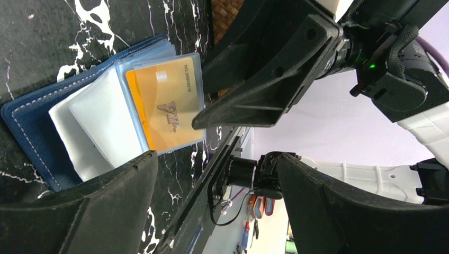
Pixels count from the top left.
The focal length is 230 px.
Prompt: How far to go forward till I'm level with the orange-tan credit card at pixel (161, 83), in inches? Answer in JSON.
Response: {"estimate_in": 2.6}

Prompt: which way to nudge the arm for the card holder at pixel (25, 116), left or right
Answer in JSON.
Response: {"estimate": "left"}

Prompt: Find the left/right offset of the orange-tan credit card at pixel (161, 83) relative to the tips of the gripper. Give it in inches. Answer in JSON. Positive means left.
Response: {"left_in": 1.8}

